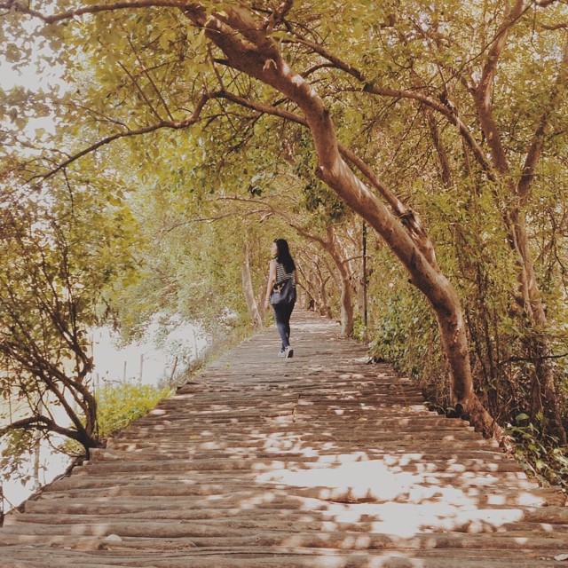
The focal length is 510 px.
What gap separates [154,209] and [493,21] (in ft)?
39.6

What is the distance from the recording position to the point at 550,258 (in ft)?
25.3

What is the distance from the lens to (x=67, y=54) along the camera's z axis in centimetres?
481

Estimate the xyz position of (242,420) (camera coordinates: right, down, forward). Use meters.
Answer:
(-0.47, 1.54, 5.78)

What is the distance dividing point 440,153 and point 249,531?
18.5ft

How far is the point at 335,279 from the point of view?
1861cm

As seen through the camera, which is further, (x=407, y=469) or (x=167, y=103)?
(x=167, y=103)

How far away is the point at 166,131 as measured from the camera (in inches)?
275

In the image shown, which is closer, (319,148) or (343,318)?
(319,148)

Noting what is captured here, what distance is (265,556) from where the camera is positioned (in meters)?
2.62

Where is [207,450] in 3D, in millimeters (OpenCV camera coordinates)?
(-696, 1509, 4645)

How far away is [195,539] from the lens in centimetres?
285

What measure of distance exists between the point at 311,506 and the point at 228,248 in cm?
1786

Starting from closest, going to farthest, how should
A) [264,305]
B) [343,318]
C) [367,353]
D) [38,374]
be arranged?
[38,374]
[367,353]
[343,318]
[264,305]

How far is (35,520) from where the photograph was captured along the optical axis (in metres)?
3.26

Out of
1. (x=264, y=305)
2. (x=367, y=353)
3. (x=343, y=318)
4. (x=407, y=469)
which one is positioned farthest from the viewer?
(x=264, y=305)

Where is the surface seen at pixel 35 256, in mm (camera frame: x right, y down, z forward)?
(-2585, -281, 5316)

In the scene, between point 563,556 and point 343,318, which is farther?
point 343,318

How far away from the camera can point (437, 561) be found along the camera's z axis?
2537 mm

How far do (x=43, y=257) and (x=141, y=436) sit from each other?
2071 millimetres

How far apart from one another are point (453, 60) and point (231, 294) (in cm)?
1953

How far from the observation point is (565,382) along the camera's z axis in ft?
21.2

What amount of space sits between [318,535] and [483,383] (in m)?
4.16
